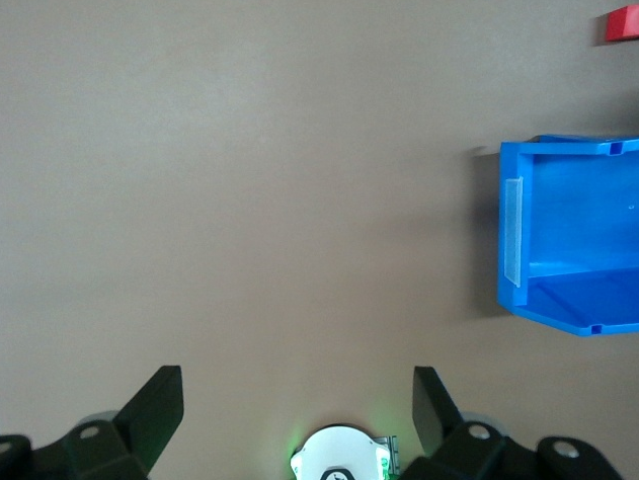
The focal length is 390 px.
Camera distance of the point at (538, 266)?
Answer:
0.606 m
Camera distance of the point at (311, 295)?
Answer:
0.630 m
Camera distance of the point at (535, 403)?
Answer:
0.668 m
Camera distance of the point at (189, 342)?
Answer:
0.662 m
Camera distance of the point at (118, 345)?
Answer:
0.670 m
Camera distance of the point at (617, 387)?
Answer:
0.654 m
